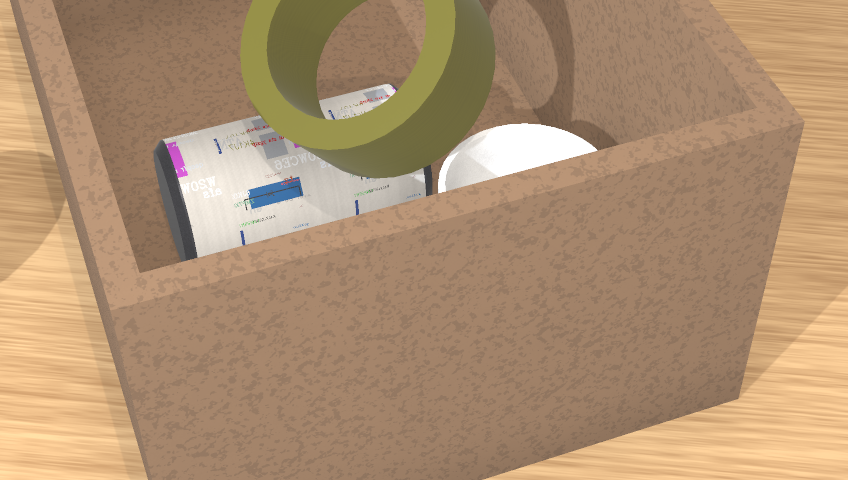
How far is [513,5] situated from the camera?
0.80m

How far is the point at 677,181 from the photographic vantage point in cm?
55.8

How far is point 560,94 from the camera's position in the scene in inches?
30.12

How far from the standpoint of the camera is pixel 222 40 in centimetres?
85.4

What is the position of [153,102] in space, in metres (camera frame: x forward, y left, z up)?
(0.819, 0.146, 0.074)

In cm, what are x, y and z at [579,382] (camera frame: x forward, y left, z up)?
(63.0, -6.5, -5.9)

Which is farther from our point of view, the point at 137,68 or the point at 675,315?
the point at 137,68

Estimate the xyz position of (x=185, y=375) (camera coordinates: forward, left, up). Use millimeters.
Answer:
(537, 84, -48)

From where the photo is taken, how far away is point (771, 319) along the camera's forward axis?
2.350ft

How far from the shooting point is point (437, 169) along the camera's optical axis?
2.566 feet

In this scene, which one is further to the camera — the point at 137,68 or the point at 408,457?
the point at 137,68

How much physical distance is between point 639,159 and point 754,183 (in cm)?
5.6

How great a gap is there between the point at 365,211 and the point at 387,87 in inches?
2.45

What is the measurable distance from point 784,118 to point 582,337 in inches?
4.67

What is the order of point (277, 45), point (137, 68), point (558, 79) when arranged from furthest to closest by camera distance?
point (137, 68) → point (558, 79) → point (277, 45)

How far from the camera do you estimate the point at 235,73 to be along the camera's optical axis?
834 millimetres

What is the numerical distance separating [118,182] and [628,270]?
306mm

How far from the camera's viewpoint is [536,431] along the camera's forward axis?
64.4 cm

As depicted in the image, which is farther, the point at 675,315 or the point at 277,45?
the point at 277,45

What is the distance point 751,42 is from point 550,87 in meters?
0.15

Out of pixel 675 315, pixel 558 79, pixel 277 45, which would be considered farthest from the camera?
pixel 558 79

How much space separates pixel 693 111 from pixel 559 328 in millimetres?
106

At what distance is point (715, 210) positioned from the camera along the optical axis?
57.9cm
